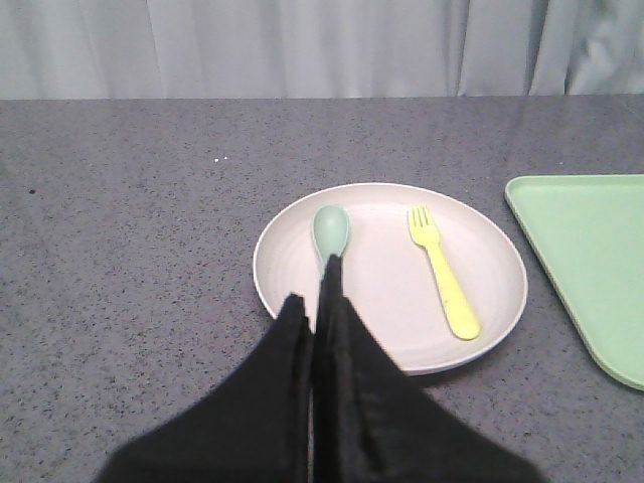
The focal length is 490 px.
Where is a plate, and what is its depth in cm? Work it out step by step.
Location: (389, 286)
Edge pixels: (273, 220), (516, 321)
Size in the image = √((516 − 273)² + (321 − 220)²) = 263 px
True size ≈ 22.0 cm
Depth = focal length × true size / size in the image = 490 × 22.0 / 263 = 41.0 cm
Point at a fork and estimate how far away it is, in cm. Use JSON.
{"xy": [464, 322], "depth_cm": 37.9}
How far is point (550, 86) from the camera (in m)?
0.749
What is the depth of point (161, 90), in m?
0.734
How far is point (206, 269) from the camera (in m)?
0.449
